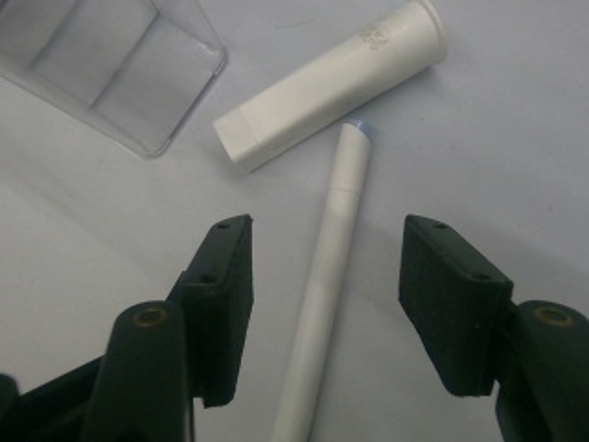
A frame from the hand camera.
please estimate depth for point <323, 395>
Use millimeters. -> roughly 148 mm
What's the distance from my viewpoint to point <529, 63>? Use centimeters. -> roughly 15.5 cm
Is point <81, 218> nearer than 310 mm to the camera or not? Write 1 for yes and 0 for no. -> 1
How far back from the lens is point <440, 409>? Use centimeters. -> roughly 14.2 cm
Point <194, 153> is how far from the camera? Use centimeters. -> roughly 17.0 cm
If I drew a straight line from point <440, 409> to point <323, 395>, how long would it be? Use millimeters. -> roughly 42 mm
